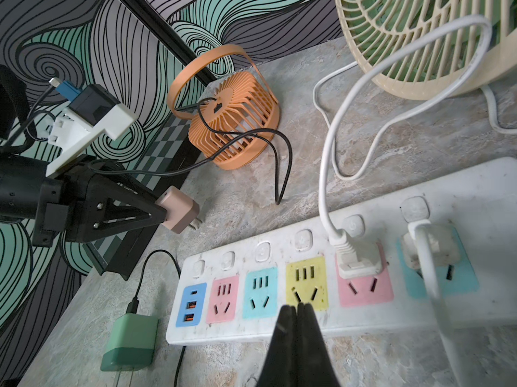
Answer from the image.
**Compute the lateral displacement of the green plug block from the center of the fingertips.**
left 17.7 centimeters

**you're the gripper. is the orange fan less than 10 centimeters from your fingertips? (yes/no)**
no

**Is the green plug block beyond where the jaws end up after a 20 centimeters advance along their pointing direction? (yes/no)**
no

